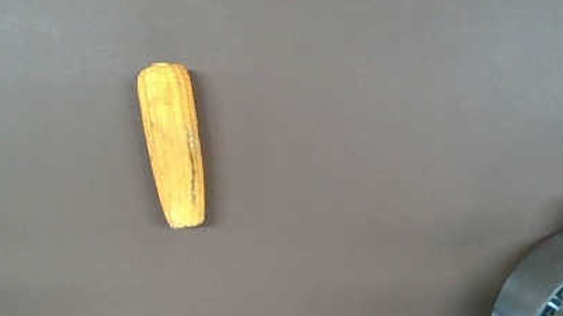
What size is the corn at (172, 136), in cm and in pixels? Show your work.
Physical span ≈ 15.1 cm
Opposite edges: (160, 64), (187, 226)
Apparent span = √((187 - 160)² + (226 - 64)²) = 164 px
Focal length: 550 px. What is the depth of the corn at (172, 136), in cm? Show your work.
Depth = focal length × physical span / apparent span = 550 × 15.1 / 164 = 50.6 cm
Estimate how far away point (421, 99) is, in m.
0.531
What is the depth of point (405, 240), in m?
0.561
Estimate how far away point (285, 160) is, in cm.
54.5
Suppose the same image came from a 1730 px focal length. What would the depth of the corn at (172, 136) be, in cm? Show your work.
Depth = focal length × physical span / apparent span = 1730 × 15.1 / 164 = 159.3 cm
